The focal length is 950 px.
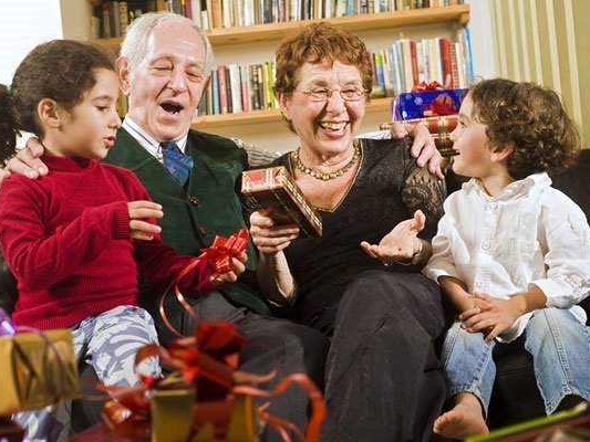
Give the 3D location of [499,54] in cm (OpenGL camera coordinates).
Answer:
(88, 72, -412)

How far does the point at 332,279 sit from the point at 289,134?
105 inches

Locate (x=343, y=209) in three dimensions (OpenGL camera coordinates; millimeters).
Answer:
(110, 26, -2166)

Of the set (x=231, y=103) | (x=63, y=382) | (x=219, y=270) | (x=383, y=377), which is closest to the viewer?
(x=63, y=382)

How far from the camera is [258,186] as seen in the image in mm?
1700

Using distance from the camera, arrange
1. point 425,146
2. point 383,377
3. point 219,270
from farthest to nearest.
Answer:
1. point 425,146
2. point 219,270
3. point 383,377

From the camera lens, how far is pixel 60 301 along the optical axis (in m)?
1.83

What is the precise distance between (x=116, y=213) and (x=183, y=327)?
39cm

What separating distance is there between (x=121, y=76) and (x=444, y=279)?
943 mm

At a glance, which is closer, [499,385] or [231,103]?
[499,385]

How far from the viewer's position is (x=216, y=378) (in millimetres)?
910

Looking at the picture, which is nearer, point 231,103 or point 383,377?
point 383,377

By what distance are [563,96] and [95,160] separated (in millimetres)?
1808

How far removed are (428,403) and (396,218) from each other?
0.50 metres

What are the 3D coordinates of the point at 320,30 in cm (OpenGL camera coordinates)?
(6, 45, -226)

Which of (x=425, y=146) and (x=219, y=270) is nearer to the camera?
(x=219, y=270)

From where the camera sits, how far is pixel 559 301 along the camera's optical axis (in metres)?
1.97

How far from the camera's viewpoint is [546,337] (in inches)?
75.4

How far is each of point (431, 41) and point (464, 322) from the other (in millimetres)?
2823

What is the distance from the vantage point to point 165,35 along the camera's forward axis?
7.48 ft

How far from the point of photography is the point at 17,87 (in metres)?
2.00

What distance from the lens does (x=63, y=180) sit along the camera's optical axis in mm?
1910

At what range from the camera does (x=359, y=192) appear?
219cm
